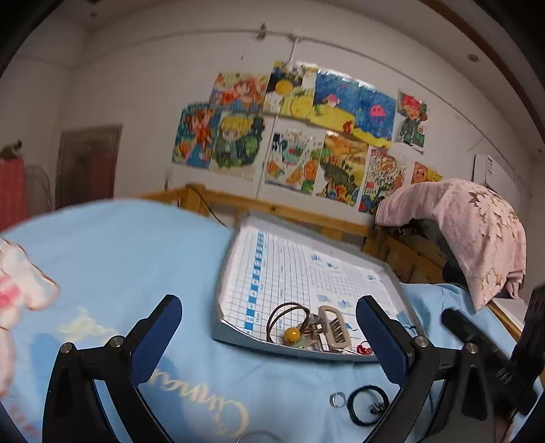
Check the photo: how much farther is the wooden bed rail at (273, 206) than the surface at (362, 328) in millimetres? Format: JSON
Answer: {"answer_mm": 965}
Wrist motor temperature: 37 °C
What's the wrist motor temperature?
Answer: 37 °C
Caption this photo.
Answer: A robot gripper reaches over a bed toward a tray of small items, with colourful pictures on the wall behind.
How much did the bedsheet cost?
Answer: The photo can't tell us what the bedsheet cost.
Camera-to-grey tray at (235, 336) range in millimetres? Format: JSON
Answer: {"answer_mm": 183}
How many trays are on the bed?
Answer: Just one
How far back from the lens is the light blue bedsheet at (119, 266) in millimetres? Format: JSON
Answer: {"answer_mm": 198}
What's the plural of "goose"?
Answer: Geese
